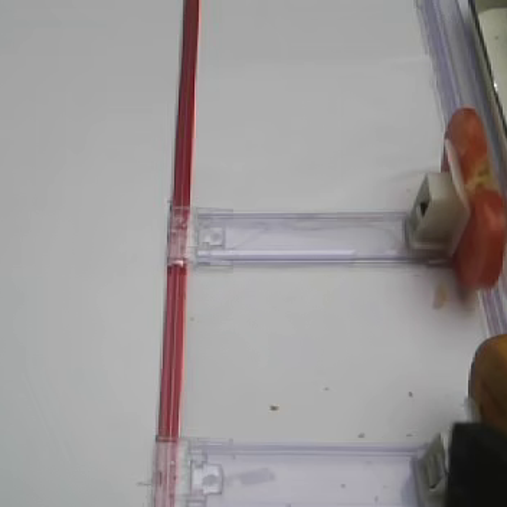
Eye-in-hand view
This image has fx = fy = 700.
Along the approach direction, how far is the tray stand tomato slices past the fingertips (cm)? -> About 21.8 cm
Looking at this frame, should the TCP go left to align with the tray stand tomato slices? Return a boolean. -> False
